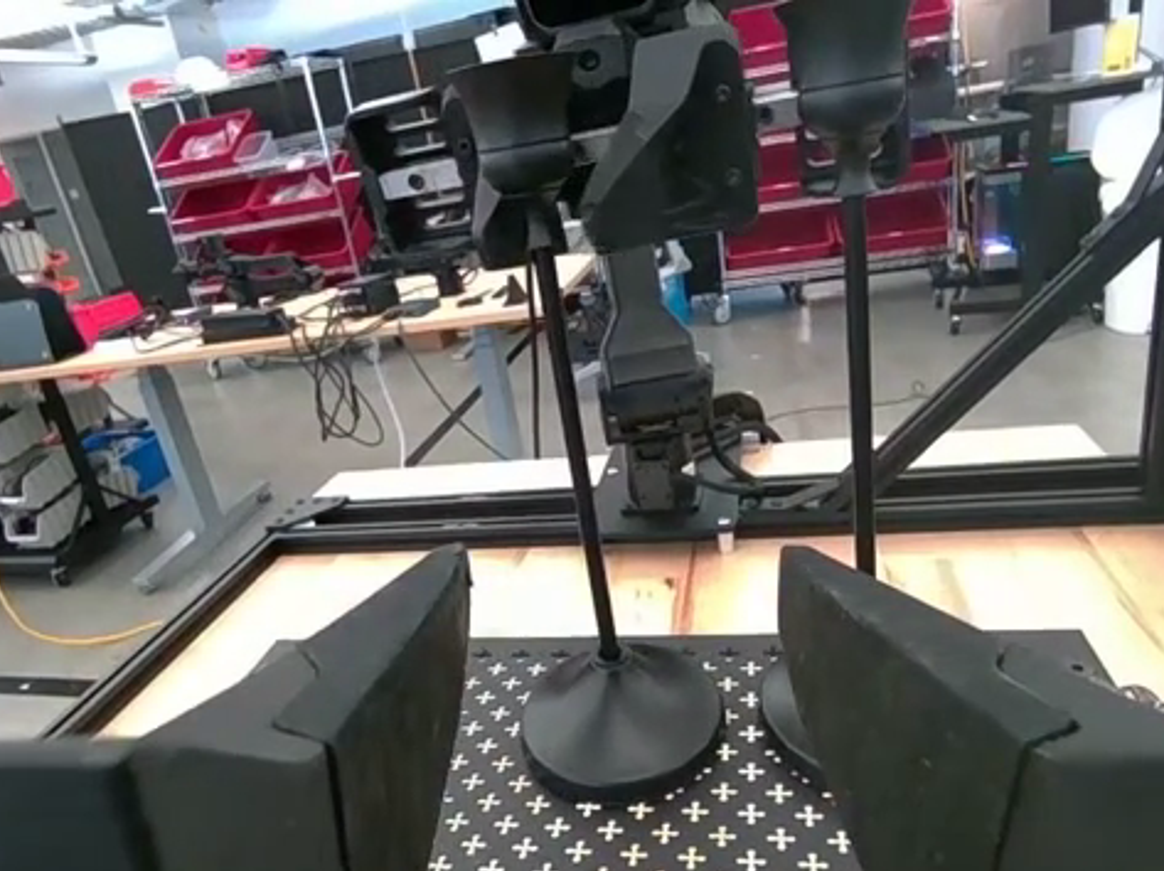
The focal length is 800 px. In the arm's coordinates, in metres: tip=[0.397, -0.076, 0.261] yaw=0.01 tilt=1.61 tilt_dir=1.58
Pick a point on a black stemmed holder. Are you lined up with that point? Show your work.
Black stemmed holder: pixel (626, 712)
Where the gripper would land if lowered vertically: below the picture
Gap right in the picture: about 0.000 m
Gap up in the picture: about 0.288 m
Picture right, in the arm's axes = (cos(yaw), sin(yaw)) = (cos(0.01), sin(0.01)) = (1.000, 0.010)
Picture up, in the arm's axes = (-sin(yaw), cos(yaw)) = (-0.010, 1.000)
Move = gap right * picture right + gap up * picture up = 0.000 * (1.000, 0.010) + 0.288 * (-0.010, 1.000) = (-0.003, 0.288) m
Goal = tip + move = (0.397, -0.076) + (-0.003, 0.288) = (0.394, 0.212) m
Length of the move = sqrt((-0.003)^2 + 0.288^2) = 0.288 m
Lined up (within 0.02 m)? 0.288 >= 0.02, so no
